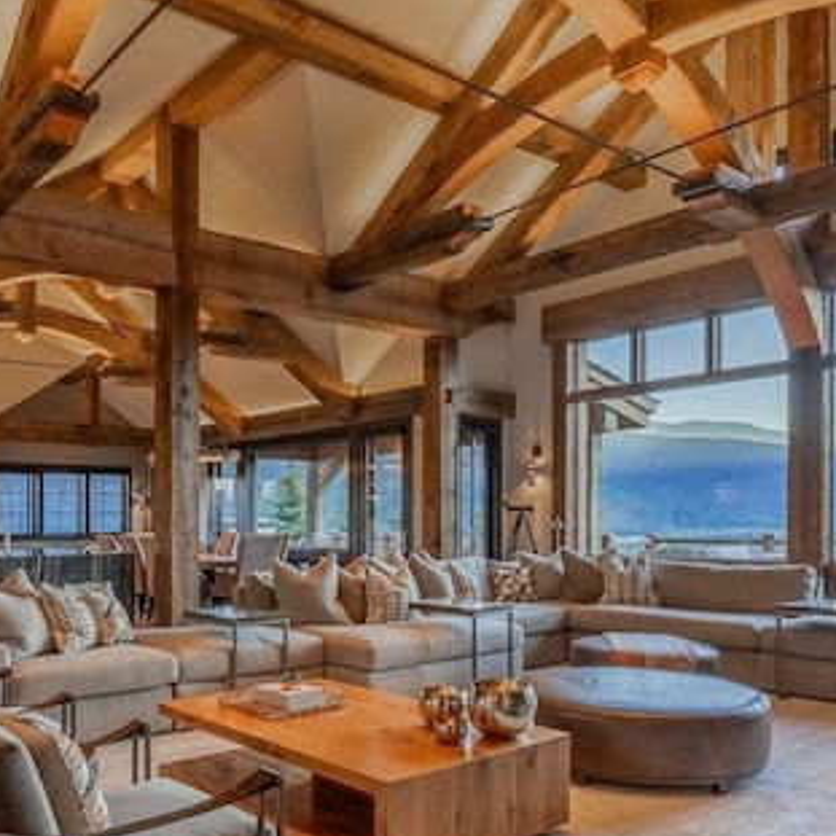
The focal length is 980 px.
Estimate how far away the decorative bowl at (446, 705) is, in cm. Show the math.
Edges: (418, 705), (467, 705)
True size ≈ 20.5 cm
Size in the image = 467 - 418 = 49 px
Distance from the camera = focal length × true size / size in the image = 980 × 20.5 / 49 = 410.0 cm
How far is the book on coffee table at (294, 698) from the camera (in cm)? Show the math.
Edges: (250, 695), (329, 700)
True size ≈ 36.7 cm
Size in the image = √((329 - 250)² + (700 - 695)²) = 79 px
Distance from the camera = focal length × true size / size in the image = 980 × 36.7 / 79 = 455.3 cm
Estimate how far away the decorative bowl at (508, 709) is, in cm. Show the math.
Edges: (469, 706), (538, 706)
True size ≈ 28.6 cm
Size in the image = 538 - 469 = 69 px
Distance from the camera = focal length × true size / size in the image = 980 × 28.6 / 69 = 406.2 cm
